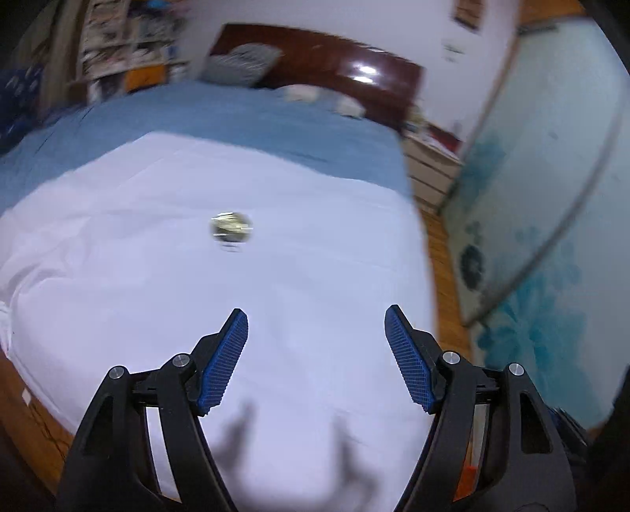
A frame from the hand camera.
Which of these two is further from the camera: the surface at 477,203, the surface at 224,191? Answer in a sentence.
Comparing how far the surface at 477,203 and the surface at 224,191 are from the camera, the farther is the surface at 477,203.
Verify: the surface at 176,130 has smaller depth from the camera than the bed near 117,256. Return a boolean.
False
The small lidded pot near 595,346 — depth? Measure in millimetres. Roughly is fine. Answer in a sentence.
I can't tell, because I don't see any small lidded pot.
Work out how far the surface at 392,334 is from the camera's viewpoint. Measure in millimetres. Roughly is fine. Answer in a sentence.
Measured from the camera, the surface at 392,334 is 99 mm away.
